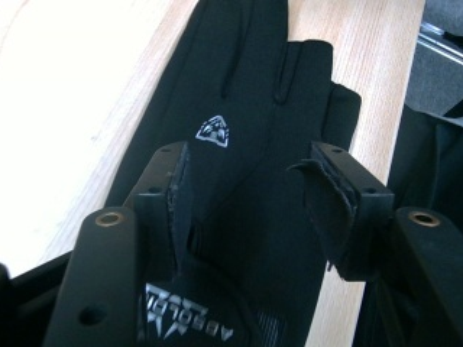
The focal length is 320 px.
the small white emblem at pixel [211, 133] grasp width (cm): 1.2
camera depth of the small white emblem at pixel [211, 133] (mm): 149
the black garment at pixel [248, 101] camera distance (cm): 16.0
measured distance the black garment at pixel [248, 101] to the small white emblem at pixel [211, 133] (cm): 2.7
